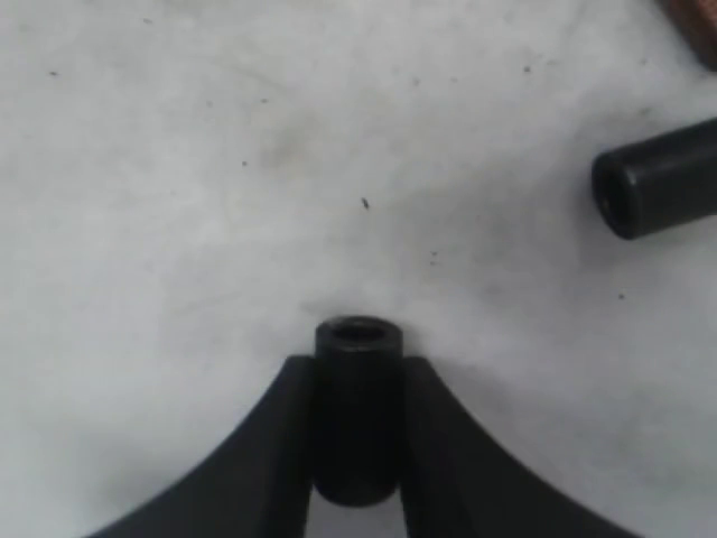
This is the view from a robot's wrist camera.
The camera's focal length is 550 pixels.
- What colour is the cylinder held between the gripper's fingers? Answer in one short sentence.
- The cylinder is black.
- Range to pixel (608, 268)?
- 11.9 cm
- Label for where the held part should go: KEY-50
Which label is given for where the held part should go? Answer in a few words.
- KEY-50
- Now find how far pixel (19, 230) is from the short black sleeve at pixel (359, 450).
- 8.1 cm
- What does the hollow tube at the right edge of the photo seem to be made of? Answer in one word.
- Plastic
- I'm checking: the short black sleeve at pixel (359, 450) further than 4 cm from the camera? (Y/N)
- Y
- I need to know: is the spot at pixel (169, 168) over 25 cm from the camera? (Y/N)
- N
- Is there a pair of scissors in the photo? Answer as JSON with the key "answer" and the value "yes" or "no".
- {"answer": "no"}
